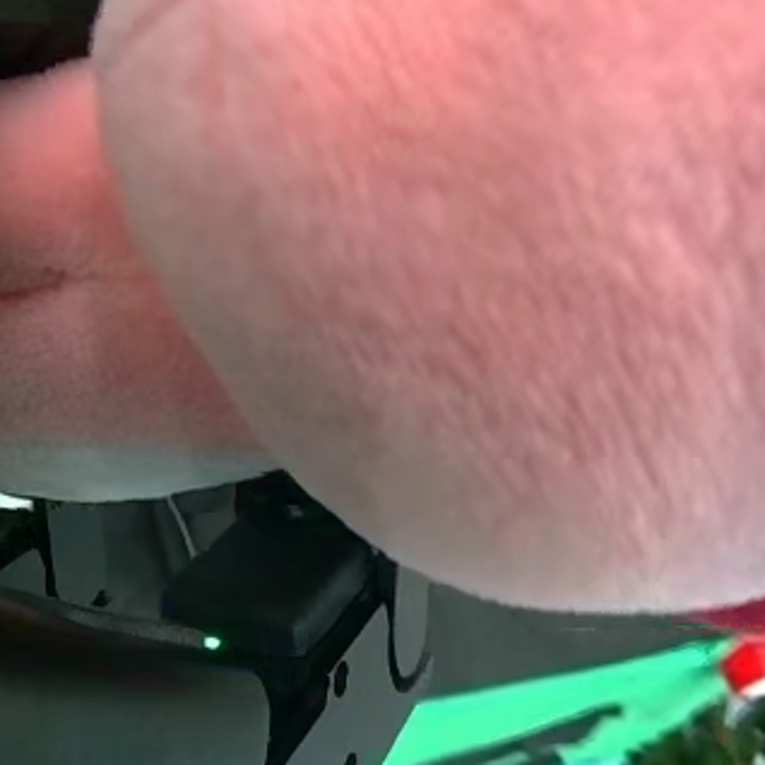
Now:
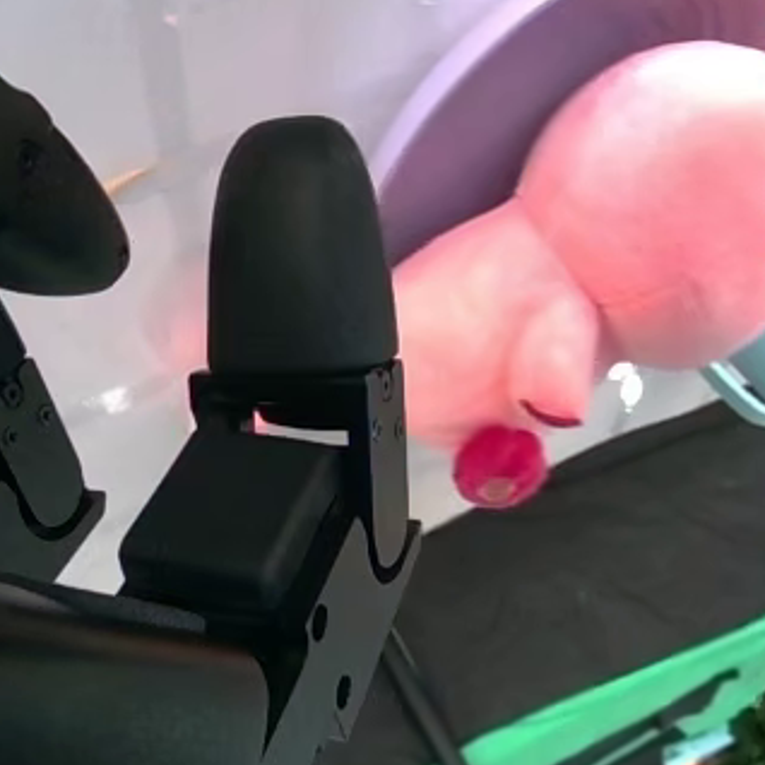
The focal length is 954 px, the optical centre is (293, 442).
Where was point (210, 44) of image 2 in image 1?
out of view
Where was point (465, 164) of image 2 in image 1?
out of view
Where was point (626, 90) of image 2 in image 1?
out of view
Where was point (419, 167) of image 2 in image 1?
out of view
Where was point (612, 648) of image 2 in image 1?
[460, 660]
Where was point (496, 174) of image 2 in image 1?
out of view
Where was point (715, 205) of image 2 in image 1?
out of view
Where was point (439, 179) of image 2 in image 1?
out of view
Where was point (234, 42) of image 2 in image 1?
out of view
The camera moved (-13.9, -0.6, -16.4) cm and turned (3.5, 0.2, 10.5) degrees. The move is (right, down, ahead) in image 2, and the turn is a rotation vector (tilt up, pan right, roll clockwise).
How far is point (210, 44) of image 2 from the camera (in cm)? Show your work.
In image 1: out of view, so can't triangulate
Depth ≈ 25.1 cm
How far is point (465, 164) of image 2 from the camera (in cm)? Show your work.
In image 1: out of view, so can't triangulate
Depth ≈ 33.5 cm
